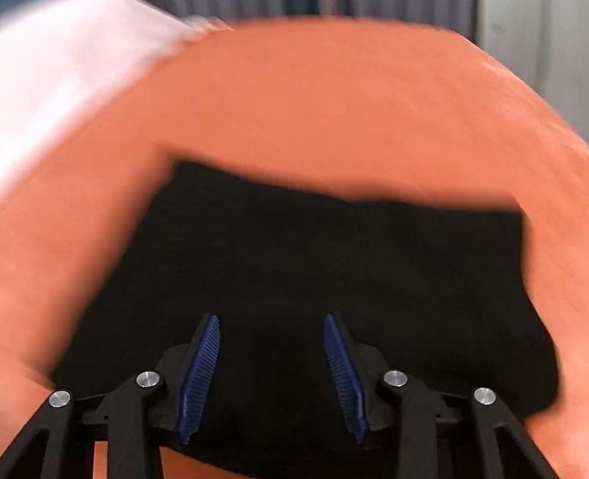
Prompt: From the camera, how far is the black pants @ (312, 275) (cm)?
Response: About 25.6 centimeters

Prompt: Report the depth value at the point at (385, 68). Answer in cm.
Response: About 61.4 centimeters

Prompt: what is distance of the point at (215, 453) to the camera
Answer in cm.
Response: About 16.2 centimeters

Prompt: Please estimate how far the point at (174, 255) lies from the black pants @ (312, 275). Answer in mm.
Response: About 129 millimeters

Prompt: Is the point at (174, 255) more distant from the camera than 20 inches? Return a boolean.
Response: False

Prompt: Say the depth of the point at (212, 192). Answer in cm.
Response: About 33.1 centimeters

